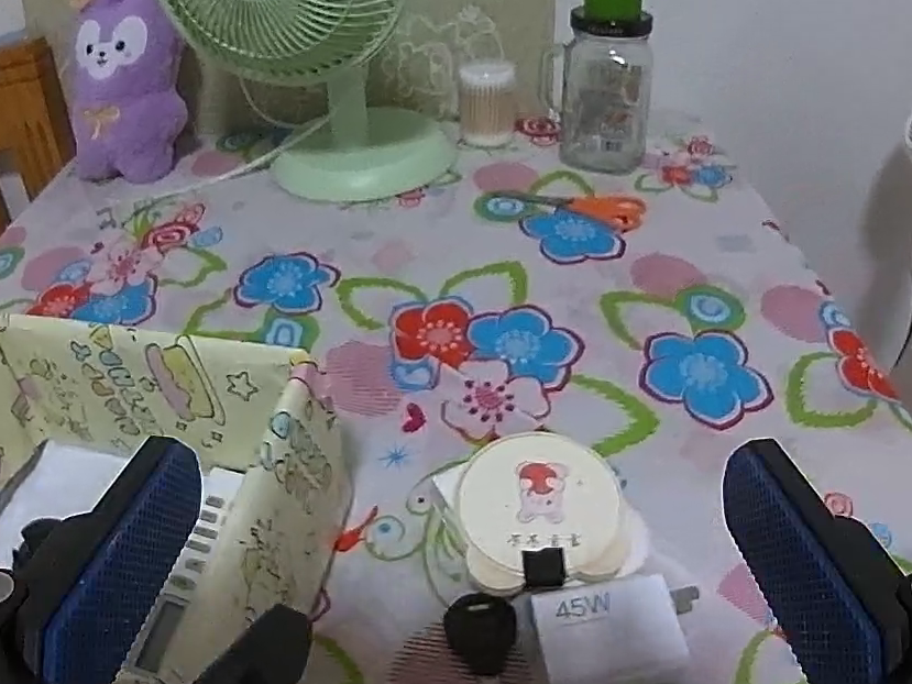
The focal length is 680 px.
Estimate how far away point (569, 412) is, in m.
0.359
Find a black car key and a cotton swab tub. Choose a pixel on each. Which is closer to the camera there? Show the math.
Black car key: pixel (483, 632), depth ≈ 24.9 cm
Cotton swab tub: pixel (485, 105), depth ≈ 63.0 cm
Depths: 24.9 < 63.0
Closer to the camera: black car key
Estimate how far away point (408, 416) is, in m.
0.360
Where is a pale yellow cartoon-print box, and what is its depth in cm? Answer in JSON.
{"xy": [312, 473], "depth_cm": 25.3}
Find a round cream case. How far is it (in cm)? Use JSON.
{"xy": [540, 517], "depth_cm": 26.7}
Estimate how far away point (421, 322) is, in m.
0.431
